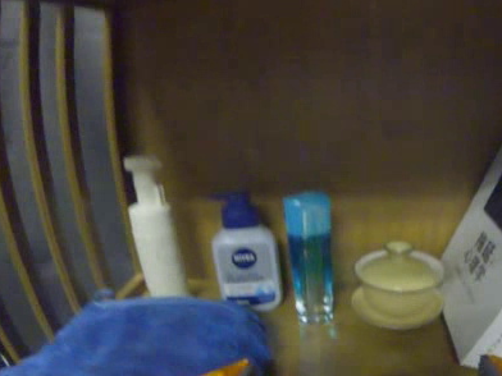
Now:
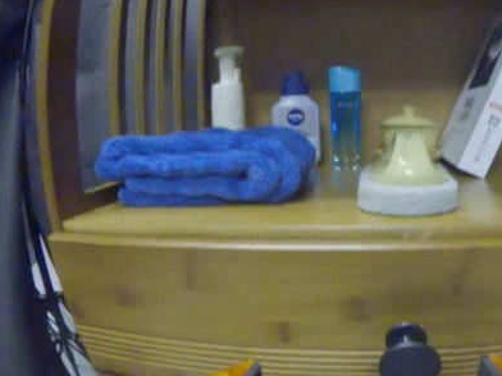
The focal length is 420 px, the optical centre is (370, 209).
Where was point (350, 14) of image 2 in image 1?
[316, 82]
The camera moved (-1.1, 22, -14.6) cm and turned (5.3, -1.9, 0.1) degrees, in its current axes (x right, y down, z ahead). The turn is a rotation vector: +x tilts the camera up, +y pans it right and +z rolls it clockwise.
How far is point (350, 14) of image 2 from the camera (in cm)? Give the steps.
Same point in image 1: (316, 82)
Lens distortion: too large to triangulate
Estimated depth ≈ 55.0 cm
